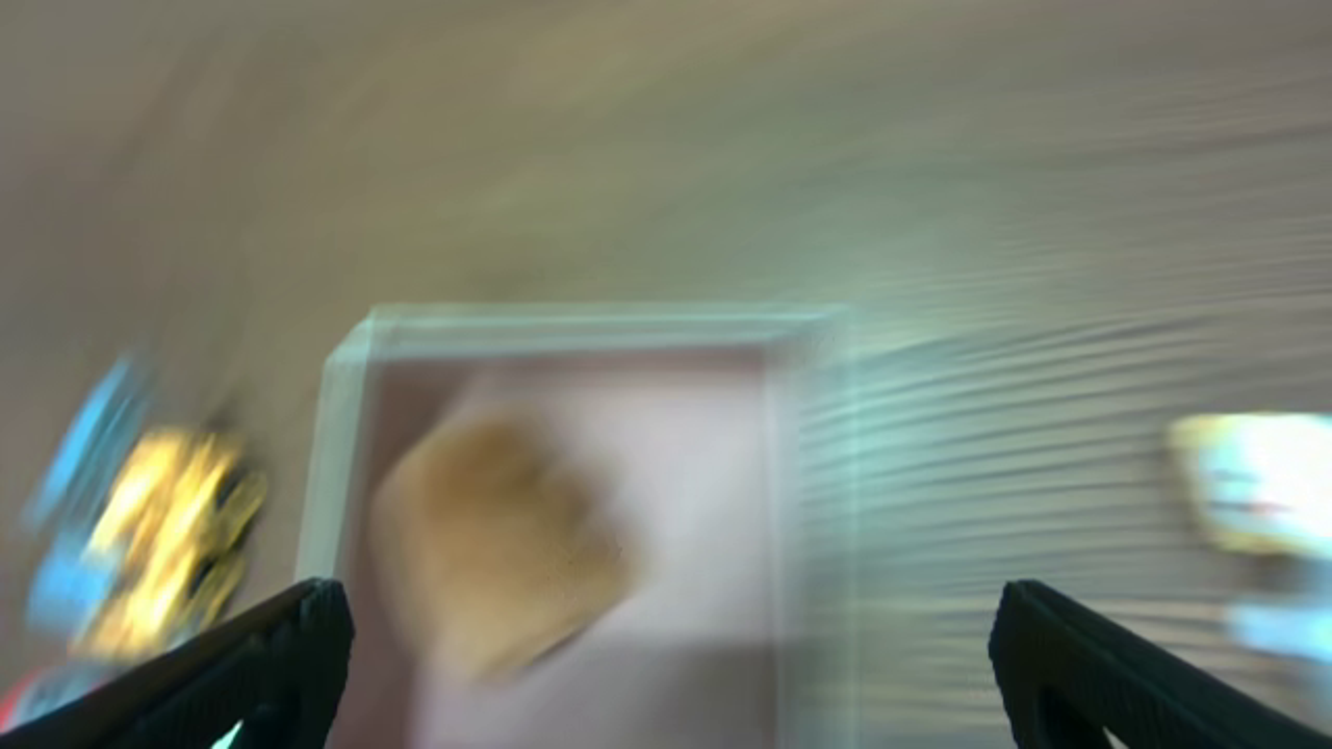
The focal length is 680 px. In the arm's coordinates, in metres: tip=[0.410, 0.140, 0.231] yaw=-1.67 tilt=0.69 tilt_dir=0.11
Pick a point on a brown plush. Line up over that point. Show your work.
Brown plush: pixel (502, 564)
Going straight down, the gripper lands at: (744, 566)
Gap right in the picture ≈ -0.095 m
Gap up in the picture ≈ 0.001 m
Picture right, in the arm's axes = (cos(yaw), sin(yaw)) = (cos(-1.67), sin(-1.67)) = (-0.099, -0.995)
Picture up, in the arm's axes = (-sin(yaw), cos(yaw)) = (0.995, -0.099)
Move = gap right × picture right + gap up × picture up = -0.095 × (-0.099, -0.995) + 0.001 × (0.995, -0.099) = (0.010, 0.094) m
Goal = tip + move = (0.410, 0.140) + (0.010, 0.094) = (0.420, 0.234) m
Length of the move = √(0.010² + 0.094²) = 0.095 m
Lined up to begin with (within 0.02 m)? 0.095 ≥ 0.02, so no
